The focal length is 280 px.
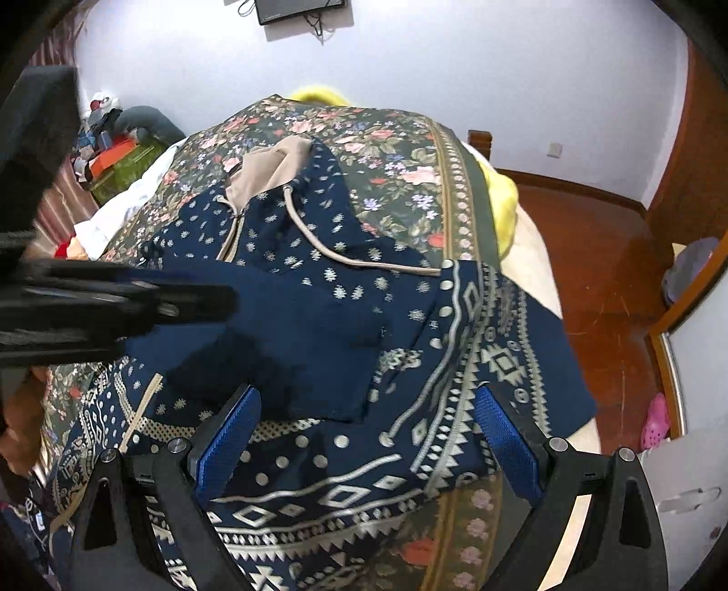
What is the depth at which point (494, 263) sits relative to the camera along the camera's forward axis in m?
0.27

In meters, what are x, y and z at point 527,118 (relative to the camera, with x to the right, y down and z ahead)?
(0.819, -0.964, 1.011)

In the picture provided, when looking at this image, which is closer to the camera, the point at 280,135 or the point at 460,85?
the point at 280,135

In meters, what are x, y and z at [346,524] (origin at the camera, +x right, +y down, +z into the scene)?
(-0.011, 0.120, 0.119)

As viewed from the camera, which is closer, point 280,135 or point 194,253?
point 194,253

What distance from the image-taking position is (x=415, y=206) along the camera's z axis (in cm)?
31.0

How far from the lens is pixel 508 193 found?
0.34 m

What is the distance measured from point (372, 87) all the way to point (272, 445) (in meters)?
1.44

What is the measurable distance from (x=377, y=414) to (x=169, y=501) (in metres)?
0.13

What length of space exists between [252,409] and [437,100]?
1460 millimetres

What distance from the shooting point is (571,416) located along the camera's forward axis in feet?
0.53

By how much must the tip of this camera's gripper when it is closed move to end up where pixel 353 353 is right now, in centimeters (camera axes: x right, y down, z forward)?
(-1.0, -0.5, 5.7)

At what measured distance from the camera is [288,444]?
161 millimetres

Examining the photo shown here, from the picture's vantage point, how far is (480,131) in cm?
63.8

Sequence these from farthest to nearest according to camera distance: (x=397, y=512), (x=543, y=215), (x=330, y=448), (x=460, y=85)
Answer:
1. (x=543, y=215)
2. (x=460, y=85)
3. (x=330, y=448)
4. (x=397, y=512)

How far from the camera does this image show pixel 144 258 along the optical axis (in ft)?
1.07

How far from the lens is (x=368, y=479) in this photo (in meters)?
0.14

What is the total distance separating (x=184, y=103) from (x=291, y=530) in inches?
74.65

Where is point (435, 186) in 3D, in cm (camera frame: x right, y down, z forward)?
(8.7, -15.2, 32.4)

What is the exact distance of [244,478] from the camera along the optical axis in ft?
0.48

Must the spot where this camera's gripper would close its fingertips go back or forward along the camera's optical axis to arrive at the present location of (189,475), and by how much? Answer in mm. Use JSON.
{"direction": "back", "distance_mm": 71}

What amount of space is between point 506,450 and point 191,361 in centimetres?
21.2

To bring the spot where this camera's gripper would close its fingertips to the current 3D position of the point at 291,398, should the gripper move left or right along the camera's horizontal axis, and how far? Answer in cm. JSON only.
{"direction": "left", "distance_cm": 5.1}

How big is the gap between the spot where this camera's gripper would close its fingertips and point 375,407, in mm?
42

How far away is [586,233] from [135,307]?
5.306ft

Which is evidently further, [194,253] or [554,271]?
[554,271]

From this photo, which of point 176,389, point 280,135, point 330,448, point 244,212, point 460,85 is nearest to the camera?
point 330,448
